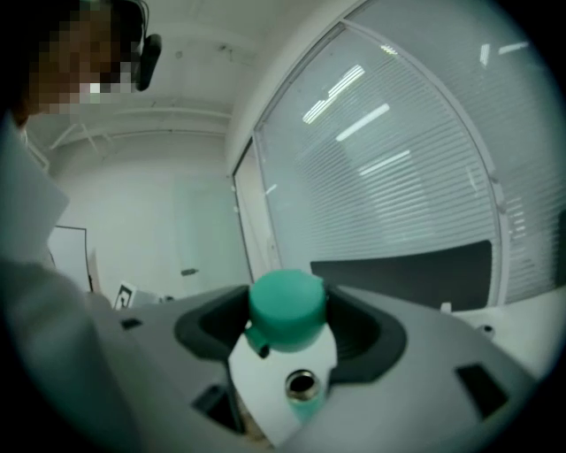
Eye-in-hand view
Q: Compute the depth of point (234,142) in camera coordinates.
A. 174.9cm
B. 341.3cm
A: A. 174.9cm
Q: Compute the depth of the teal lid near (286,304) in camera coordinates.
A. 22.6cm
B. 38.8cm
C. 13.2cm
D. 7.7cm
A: D. 7.7cm
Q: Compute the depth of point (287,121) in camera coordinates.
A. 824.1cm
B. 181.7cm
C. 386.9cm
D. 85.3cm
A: D. 85.3cm
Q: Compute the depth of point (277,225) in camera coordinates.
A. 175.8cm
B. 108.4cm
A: B. 108.4cm
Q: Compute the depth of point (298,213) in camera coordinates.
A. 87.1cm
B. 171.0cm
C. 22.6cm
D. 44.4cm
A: A. 87.1cm
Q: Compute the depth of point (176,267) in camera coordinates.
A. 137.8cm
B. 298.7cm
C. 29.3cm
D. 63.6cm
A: A. 137.8cm
